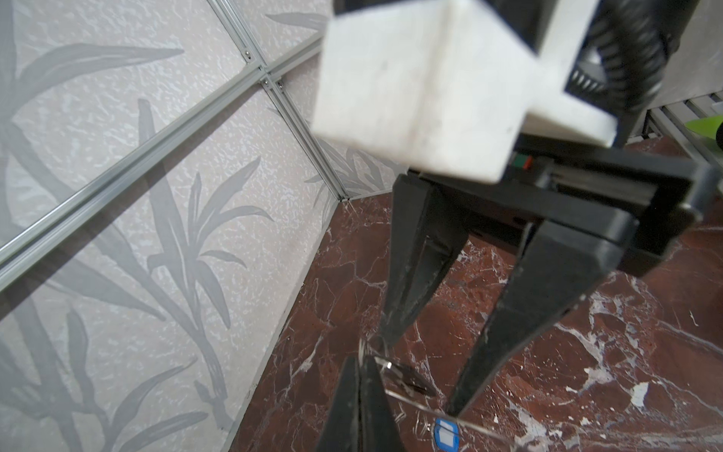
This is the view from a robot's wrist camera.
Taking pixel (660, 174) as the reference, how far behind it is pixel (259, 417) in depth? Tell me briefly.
Approximately 0.380 m.

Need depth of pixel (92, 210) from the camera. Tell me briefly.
It's about 0.332 m away.

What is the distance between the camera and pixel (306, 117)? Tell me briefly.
Roughly 0.696 m.

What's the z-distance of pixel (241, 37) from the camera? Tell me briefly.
Depth: 0.576 m.

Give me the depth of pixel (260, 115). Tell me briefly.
Approximately 0.626 m.

